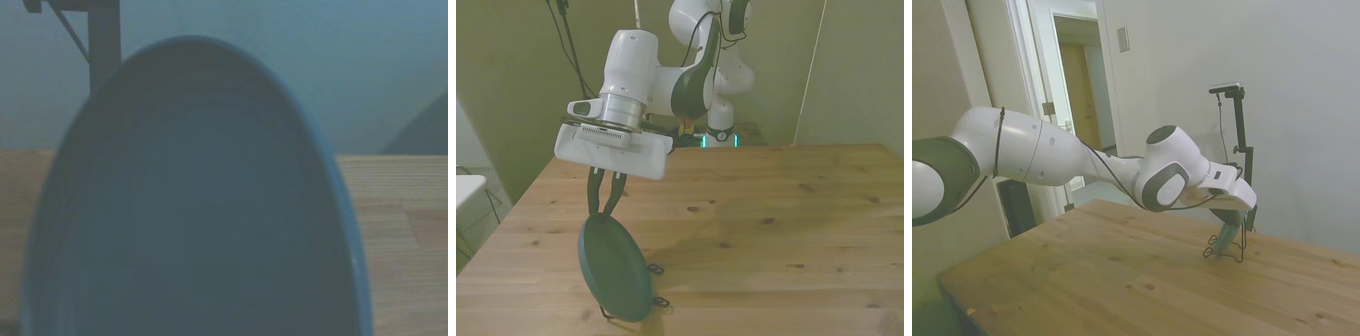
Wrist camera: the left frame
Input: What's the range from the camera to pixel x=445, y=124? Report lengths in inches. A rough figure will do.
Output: around 34 in
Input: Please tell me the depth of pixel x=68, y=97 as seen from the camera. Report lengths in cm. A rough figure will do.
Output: around 71 cm
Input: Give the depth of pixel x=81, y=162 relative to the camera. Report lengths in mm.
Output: around 262 mm
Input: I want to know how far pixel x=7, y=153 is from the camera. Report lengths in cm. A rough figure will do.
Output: around 35 cm
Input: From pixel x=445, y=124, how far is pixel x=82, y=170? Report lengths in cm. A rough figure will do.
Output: around 74 cm
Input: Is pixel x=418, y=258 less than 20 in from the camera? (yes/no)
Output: yes
